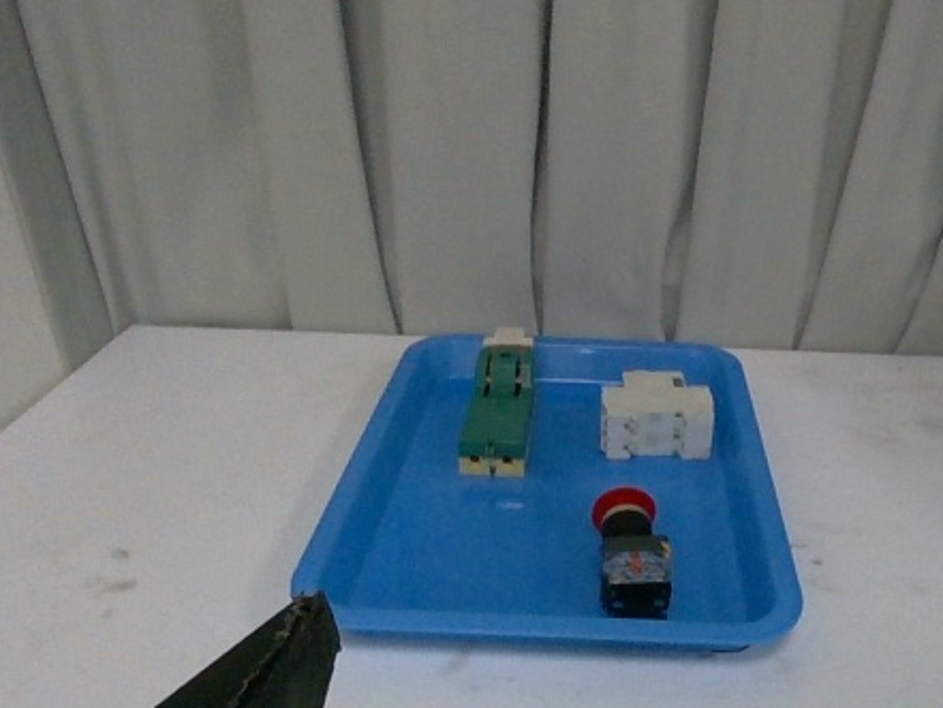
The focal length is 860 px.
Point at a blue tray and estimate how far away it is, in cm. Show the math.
Pixel: (426, 550)
Edge pixels: (338, 481), (776, 500)
Size in the image = √((776 - 338)² + (500 - 481)²) = 438 px
Physical size ≈ 25.9 cm
Depth = focal length × physical size / size in the image = 860 × 25.9 / 438 = 50.9 cm
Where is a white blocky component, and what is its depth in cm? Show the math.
Pixel: (655, 413)
Edge pixels: (601, 414), (713, 414)
Size in the image = 713 - 601 = 112 px
Physical size ≈ 7.7 cm
Depth = focal length × physical size / size in the image = 860 × 7.7 / 112 = 59.1 cm
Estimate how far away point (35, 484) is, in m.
0.56
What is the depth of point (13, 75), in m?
0.60
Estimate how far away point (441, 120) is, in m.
0.61
